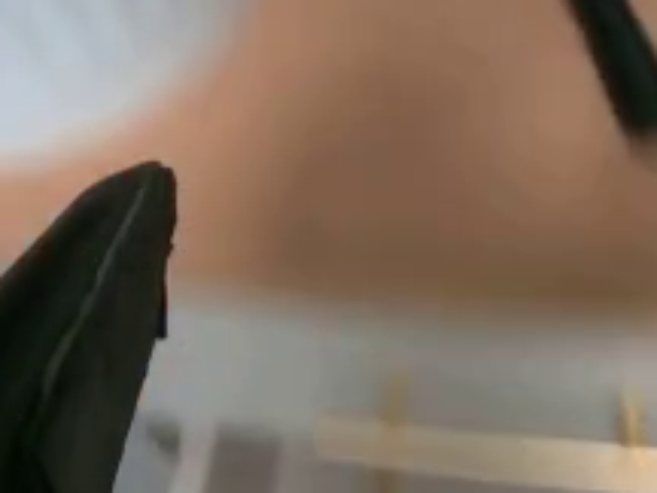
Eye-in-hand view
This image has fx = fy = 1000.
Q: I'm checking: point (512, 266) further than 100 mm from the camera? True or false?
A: True
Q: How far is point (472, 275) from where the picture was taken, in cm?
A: Estimated at 30.1 cm.
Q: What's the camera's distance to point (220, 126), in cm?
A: I'd say 33.5 cm.
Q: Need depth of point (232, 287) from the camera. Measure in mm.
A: I'd estimate 315 mm.
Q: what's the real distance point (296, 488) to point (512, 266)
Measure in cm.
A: Close to 42.5 cm.
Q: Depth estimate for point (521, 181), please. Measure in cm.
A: The camera is 31.1 cm from point (521, 181).
